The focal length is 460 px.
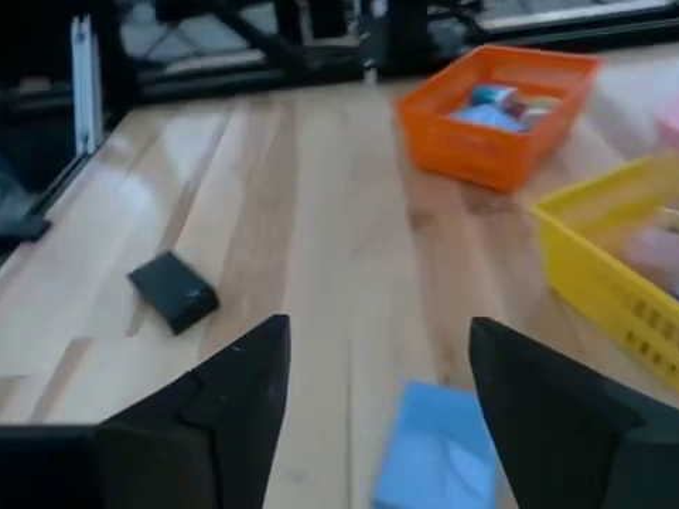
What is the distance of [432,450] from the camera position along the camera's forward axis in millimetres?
181

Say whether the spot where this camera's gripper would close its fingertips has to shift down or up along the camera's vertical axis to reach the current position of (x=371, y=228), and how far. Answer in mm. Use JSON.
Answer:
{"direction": "up", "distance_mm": 38}

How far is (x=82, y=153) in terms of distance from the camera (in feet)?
1.624

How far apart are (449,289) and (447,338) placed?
0.038 m

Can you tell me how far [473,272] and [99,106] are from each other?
0.462m

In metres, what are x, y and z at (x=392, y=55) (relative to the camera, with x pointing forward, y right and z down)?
(0.539, 0.062, -0.233)

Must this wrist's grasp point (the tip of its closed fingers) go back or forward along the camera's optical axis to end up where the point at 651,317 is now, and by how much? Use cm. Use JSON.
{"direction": "forward", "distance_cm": 9.0}

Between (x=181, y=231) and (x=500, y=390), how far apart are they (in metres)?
0.318

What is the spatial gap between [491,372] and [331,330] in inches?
7.10

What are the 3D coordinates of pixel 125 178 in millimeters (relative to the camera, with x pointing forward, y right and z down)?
(443, -208, -73)

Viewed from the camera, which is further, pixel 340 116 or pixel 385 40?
pixel 385 40

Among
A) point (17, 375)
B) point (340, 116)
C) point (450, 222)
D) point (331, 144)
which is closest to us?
point (17, 375)

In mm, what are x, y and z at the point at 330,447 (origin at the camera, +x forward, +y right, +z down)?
(215, -4, 91)

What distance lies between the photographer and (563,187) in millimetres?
346

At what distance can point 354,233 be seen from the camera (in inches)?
13.17

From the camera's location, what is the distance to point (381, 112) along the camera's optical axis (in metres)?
0.484

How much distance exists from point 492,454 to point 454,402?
0.083ft

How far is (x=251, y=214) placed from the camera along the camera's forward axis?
0.370m

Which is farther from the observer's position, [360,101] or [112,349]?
[360,101]

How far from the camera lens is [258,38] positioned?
54.1cm

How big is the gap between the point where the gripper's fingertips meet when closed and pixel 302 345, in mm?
159

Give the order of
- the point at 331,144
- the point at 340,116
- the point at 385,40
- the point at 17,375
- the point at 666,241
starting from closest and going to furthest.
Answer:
the point at 666,241 → the point at 17,375 → the point at 331,144 → the point at 340,116 → the point at 385,40

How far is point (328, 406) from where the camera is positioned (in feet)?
0.757

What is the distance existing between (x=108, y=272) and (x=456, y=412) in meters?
0.266

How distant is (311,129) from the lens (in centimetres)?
47.5

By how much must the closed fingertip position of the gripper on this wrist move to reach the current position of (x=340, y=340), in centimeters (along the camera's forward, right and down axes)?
(15.3, -0.9, 3.0)

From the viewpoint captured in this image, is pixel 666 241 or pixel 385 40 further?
pixel 385 40
